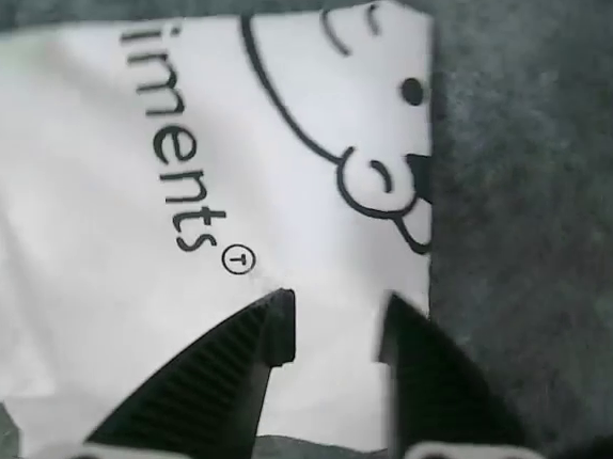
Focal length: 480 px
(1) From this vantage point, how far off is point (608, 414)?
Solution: It's about 0.211 m away.
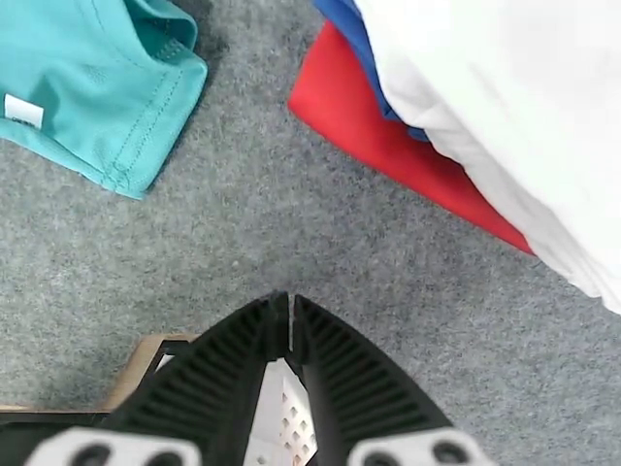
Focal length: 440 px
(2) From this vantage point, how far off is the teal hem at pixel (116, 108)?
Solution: It's about 0.195 m away.
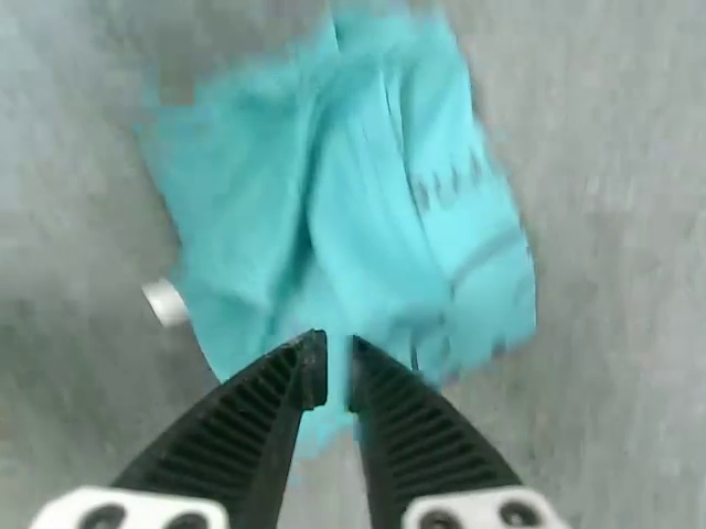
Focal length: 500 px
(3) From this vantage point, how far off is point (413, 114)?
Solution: It's about 0.212 m away.
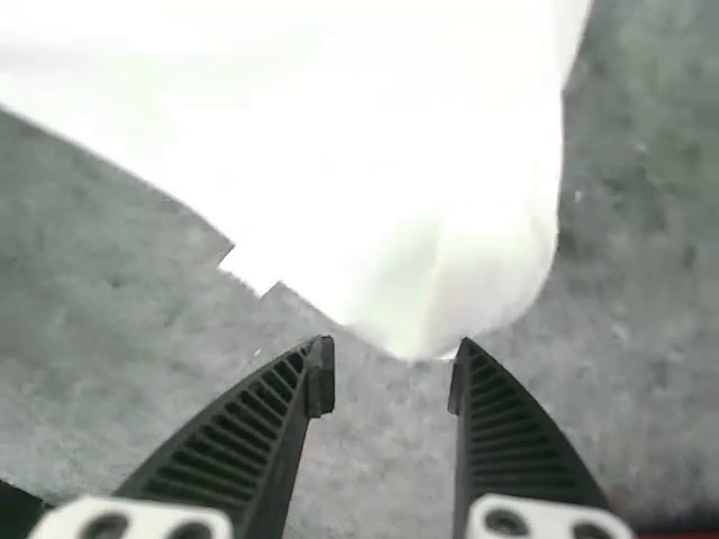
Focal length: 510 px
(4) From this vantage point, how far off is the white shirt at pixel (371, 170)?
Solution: It's about 0.123 m away.
